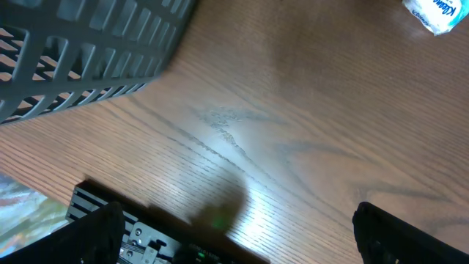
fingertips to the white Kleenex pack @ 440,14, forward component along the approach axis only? 189 millimetres
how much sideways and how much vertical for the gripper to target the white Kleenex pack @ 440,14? right: 202 millimetres, up: 75 millimetres
